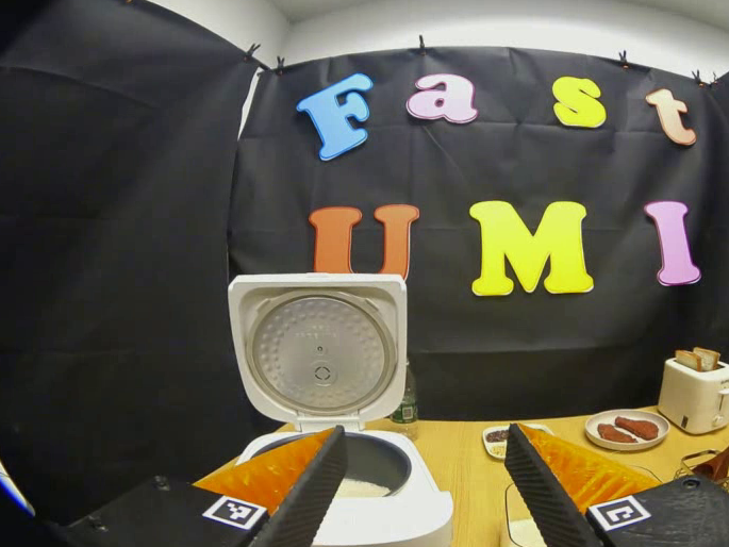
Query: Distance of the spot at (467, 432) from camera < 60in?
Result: Yes
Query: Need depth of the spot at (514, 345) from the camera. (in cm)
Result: 84.7cm
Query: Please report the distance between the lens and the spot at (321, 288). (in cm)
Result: 45.1cm
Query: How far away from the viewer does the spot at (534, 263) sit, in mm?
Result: 853mm
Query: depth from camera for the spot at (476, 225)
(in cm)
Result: 90.4cm
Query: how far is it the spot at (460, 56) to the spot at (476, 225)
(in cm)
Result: 71.8cm
